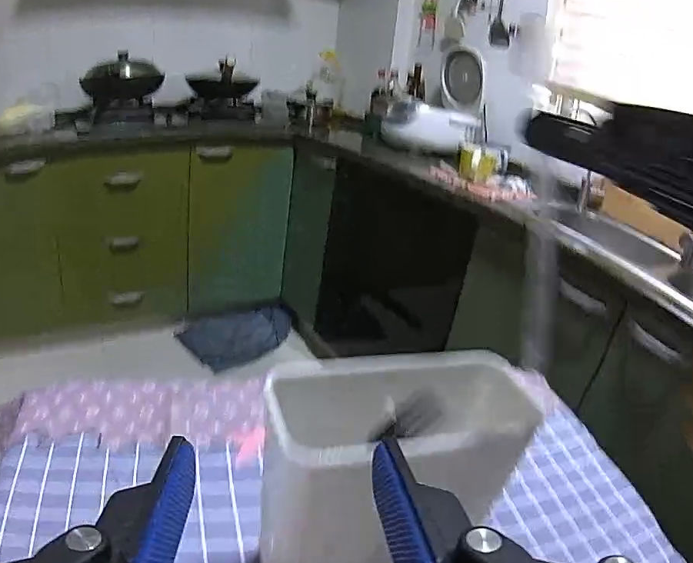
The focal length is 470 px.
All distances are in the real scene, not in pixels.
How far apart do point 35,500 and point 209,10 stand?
6.854 feet

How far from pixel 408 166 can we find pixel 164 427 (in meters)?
1.084

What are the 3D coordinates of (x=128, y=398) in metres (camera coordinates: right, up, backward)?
(-0.209, -0.111, -0.410)

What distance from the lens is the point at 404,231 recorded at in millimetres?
1289

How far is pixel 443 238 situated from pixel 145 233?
1014mm

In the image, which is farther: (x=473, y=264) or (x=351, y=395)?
(x=473, y=264)

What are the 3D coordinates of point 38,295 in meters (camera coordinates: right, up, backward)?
(-1.073, -0.026, -1.408)

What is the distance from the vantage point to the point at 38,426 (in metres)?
0.348

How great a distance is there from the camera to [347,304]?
158.7 cm

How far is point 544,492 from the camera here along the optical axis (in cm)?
38.5

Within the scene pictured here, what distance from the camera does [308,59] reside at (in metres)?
2.162

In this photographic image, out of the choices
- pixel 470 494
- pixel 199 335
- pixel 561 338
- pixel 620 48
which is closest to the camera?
pixel 470 494

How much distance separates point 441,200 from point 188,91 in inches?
54.09

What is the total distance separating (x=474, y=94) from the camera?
1579mm

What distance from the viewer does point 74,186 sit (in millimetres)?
1332

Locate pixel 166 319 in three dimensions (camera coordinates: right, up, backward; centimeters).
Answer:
(-70.2, -14.2, -175.6)

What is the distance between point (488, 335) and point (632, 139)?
100.4 centimetres

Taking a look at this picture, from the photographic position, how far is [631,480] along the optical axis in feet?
2.467

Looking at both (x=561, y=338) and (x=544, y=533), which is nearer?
(x=544, y=533)

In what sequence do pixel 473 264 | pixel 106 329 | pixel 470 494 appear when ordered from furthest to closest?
1. pixel 106 329
2. pixel 473 264
3. pixel 470 494

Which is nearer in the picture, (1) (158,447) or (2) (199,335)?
(1) (158,447)

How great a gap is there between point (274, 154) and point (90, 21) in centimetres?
100.1

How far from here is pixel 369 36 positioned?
1.984 meters
